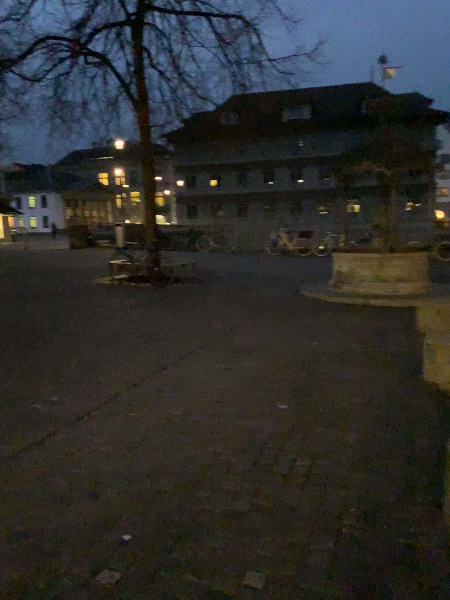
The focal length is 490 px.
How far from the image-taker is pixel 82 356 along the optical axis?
16.1ft

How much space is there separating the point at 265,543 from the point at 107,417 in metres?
1.68

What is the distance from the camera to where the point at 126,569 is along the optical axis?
1891 mm

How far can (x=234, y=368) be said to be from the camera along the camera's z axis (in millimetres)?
4617

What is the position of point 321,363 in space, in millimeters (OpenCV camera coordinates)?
(933, 672, 4723)

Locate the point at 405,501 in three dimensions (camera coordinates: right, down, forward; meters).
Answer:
(0.87, 1.00, 2.36)

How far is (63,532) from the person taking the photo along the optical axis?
212 cm

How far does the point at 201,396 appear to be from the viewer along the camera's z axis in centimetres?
386

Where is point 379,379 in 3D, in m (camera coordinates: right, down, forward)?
(1.34, 0.74, 4.22)

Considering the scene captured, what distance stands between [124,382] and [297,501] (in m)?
2.19

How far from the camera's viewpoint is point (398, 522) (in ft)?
7.18

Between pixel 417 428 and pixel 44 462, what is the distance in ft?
7.61

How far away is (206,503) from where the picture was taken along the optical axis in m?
2.34

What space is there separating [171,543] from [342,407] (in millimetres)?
1897

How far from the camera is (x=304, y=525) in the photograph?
2.18 meters

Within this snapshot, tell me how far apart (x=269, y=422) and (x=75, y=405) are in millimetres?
1430

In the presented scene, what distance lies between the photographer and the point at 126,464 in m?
2.73
